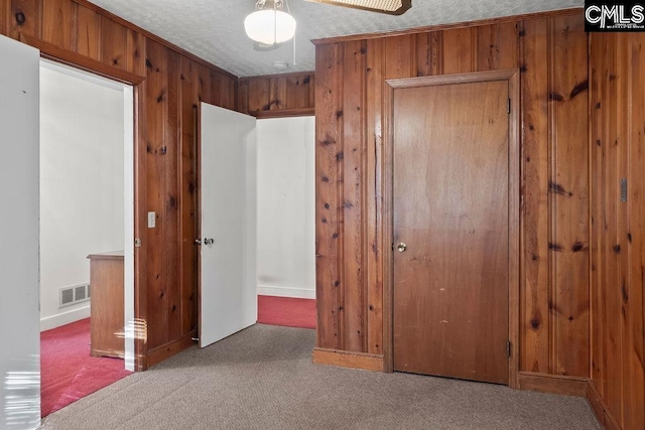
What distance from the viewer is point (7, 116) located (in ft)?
7.04

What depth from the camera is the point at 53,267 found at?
4.24 m

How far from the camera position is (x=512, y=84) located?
9.45ft

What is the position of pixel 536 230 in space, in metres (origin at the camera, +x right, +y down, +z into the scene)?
(1.41, 0.10, 2.87)

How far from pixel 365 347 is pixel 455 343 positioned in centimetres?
64

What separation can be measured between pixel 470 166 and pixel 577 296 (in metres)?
1.08

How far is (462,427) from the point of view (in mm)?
2385

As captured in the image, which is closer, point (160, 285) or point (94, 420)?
point (94, 420)

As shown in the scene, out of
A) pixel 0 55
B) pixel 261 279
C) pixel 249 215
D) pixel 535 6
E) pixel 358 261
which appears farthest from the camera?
pixel 261 279

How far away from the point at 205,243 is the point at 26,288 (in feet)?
4.96

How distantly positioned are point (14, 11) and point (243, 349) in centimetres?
272

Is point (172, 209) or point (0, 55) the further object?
point (172, 209)

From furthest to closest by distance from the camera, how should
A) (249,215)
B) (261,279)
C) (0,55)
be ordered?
(261,279) > (249,215) > (0,55)

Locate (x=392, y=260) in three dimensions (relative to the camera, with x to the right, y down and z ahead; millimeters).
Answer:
(504, 326, 3143)

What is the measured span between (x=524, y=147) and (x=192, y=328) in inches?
117

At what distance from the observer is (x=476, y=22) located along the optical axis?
2922mm

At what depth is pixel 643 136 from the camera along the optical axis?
6.09 ft

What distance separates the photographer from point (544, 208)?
285cm

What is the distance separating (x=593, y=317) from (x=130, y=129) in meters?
3.34

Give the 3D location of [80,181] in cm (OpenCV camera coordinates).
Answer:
(-253, -35, 456)

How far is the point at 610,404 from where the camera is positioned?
2.30 metres

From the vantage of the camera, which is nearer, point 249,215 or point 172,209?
point 172,209

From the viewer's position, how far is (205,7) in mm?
2719
